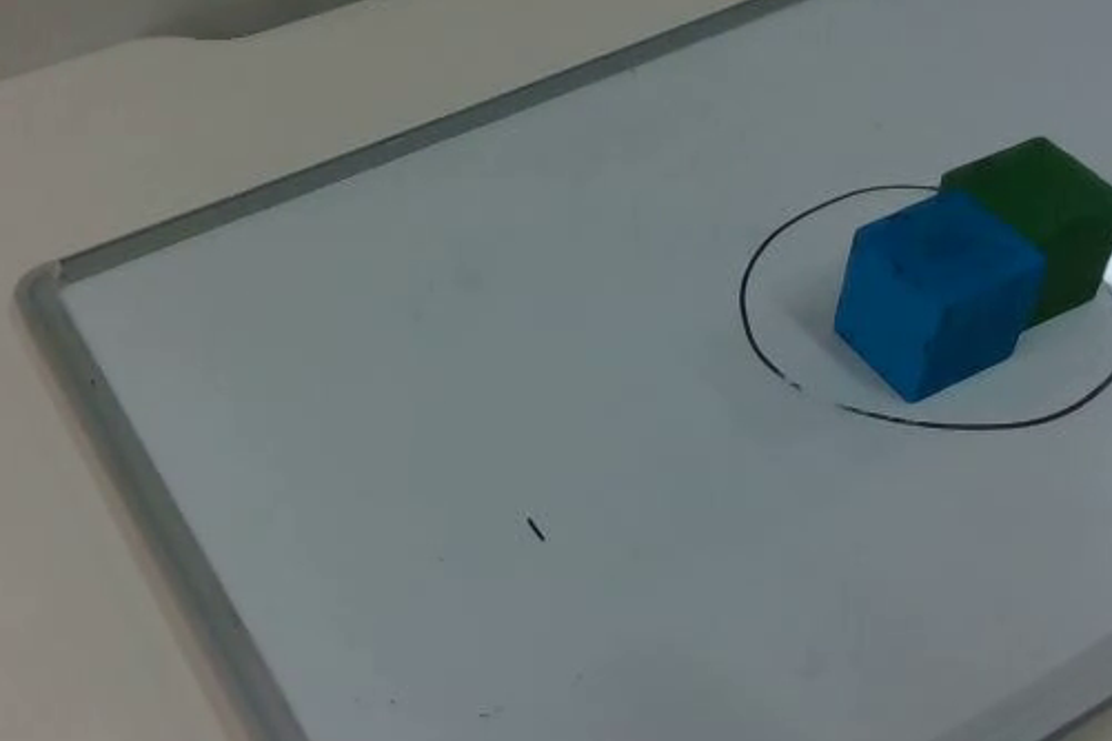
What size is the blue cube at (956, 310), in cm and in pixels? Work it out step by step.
Physical span ≈ 7.3 cm
Edge pixels: (868, 227), (1005, 356)
Span in the image = sqrt((1005 - 868)^2 + (356 - 227)^2) = 188 px
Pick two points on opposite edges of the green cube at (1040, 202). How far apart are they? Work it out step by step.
Physical span ≈ 6.5 cm
Edge pixels: (1006, 150), (1097, 290)
Span in the image = sqrt((1097 - 1006)^2 + (290 - 150)^2) = 167 px
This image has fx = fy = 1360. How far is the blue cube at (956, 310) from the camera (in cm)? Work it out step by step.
Distance from the camera = focal length * physical span / span in the image = 1360 * 7.3 / 188 = 52.8 cm
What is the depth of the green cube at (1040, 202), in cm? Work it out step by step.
Distance from the camera = focal length * physical span / span in the image = 1360 * 6.5 / 167 = 52.9 cm
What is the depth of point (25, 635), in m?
0.470
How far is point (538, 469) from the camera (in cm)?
50.5
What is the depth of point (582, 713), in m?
0.437
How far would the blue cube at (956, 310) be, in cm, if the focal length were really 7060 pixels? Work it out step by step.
Distance from the camera = focal length * physical span / span in the image = 7060 * 7.3 / 188 = 274.1 cm
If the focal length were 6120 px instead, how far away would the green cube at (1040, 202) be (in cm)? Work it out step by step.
Distance from the camera = focal length * physical span / span in the image = 6120 * 6.5 / 167 = 238.2 cm
